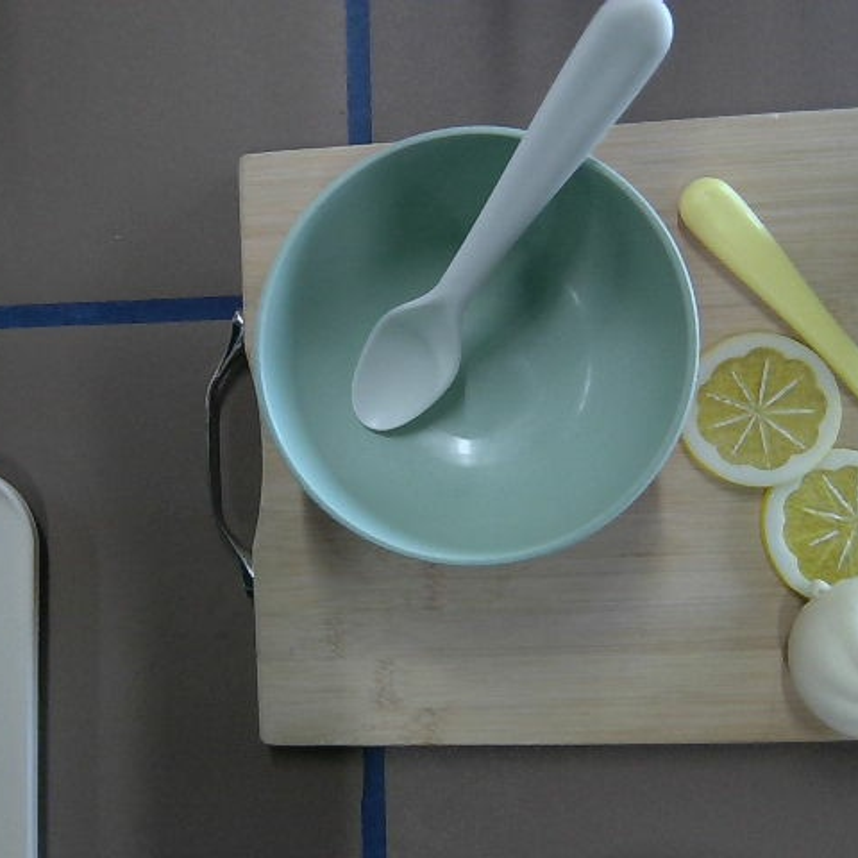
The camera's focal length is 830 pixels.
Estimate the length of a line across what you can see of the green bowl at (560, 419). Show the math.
Physical size ≈ 13.5 cm
Opposite edges: (272, 273), (681, 424)
Size in pixels = √((681 − 272)² + (424 − 273)²) = 436 px
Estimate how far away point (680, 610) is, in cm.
32.1
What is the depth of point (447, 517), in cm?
28.2
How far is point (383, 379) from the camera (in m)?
0.300
